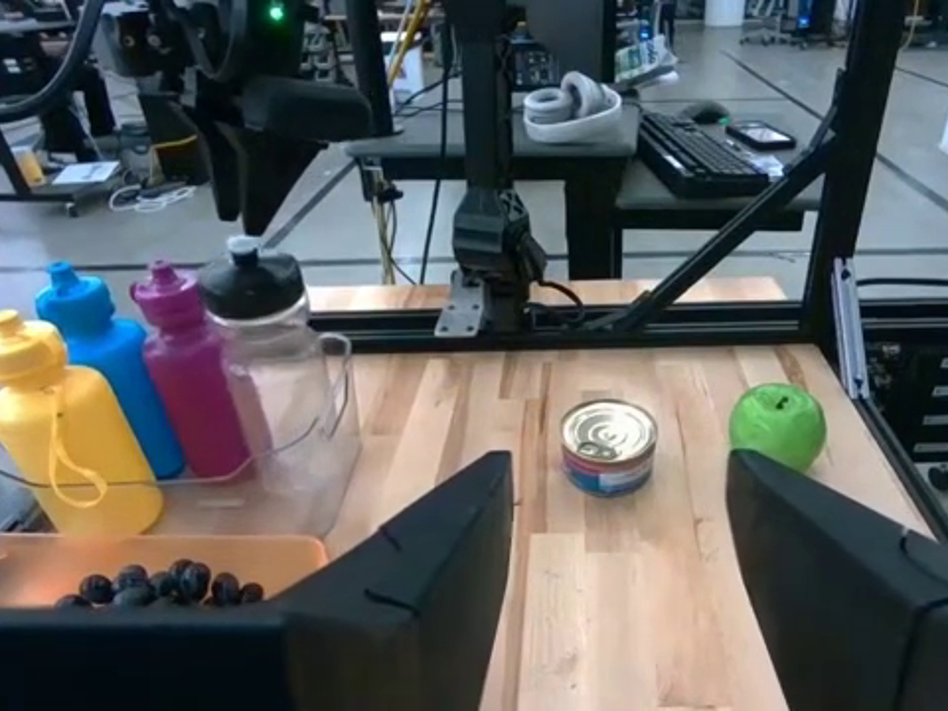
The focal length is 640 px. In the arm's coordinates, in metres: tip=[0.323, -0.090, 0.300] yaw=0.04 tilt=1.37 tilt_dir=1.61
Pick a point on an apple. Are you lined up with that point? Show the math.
Apple: pixel (779, 427)
Going straight down, the gripper lands: below the picture
Offset right in the picture: about 0.158 m
Offset up in the picture: about 0.333 m
Picture right, in the arm's axes = (cos(yaw), sin(yaw)) = (cos(0.04), sin(0.04)) = (0.999, 0.040)
Picture up, in the arm's axes = (-sin(yaw), cos(yaw)) = (-0.040, 0.999)
Move = offset right * picture right + offset up * picture up = 0.158 * (0.999, 0.040) + 0.333 * (-0.040, 0.999) = (0.145, 0.339) m
Target = tip + move = (0.323, -0.090) + (0.145, 0.339) = (0.468, 0.249) m
Distance to move = sqrt(0.145^2 + 0.339^2) = 0.369 m
Lined up (within 0.02 m)? 0.369 >= 0.02, so no
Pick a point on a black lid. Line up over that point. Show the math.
Black lid: pixel (251, 285)
Going straight down, the gripper lands: below the picture
Offset right in the picture: about -0.238 m
Offset up in the picture: about 0.334 m
Picture right, in the arm's axes = (cos(yaw), sin(yaw)) = (cos(0.04), sin(0.04)) = (0.999, 0.040)
Picture up, in the arm's axes = (-sin(yaw), cos(yaw)) = (-0.040, 0.999)
Move = offset right * picture right + offset up * picture up = -0.238 * (0.999, 0.040) + 0.334 * (-0.040, 0.999) = (-0.251, 0.324) m
Target = tip + move = (0.323, -0.090) + (-0.251, 0.324) = (0.072, 0.234) m
Distance to move = sqrt((-0.251)^2 + 0.324^2) = 0.410 m
Lined up already (within 0.02 m)? 0.410 >= 0.02, so no
